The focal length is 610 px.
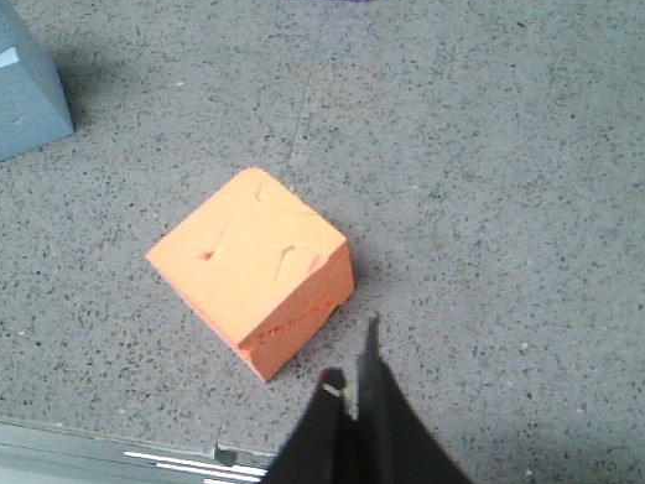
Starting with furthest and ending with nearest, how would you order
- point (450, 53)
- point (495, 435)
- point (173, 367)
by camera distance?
point (450, 53) > point (173, 367) > point (495, 435)

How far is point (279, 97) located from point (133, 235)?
118 mm

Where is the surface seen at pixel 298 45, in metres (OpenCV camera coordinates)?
(-0.015, -0.124, 0.387)

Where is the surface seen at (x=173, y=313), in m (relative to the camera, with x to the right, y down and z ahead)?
(-0.075, 0.036, 0.311)

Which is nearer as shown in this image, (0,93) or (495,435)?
(495,435)

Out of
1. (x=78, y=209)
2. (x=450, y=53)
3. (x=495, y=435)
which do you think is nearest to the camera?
(x=495, y=435)

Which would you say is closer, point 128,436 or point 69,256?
point 128,436

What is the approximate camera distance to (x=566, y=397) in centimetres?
27.2

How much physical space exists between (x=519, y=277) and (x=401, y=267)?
0.191 ft

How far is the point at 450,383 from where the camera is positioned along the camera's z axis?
28.0cm

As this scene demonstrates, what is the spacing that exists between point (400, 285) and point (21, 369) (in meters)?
0.19

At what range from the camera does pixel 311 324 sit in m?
0.29

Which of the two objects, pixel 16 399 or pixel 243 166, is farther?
pixel 243 166

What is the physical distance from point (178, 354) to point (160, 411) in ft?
0.09

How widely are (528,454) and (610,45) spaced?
24.7 centimetres

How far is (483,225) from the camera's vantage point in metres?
0.32

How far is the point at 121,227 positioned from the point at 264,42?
0.15 metres

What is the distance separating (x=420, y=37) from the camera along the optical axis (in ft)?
1.25

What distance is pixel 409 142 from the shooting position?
0.34 m

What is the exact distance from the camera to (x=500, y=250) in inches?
12.13

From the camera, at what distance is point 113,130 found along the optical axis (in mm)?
369

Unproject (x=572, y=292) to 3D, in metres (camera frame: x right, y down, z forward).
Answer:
(0.122, 0.025, 0.294)

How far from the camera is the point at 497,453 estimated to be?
0.26m
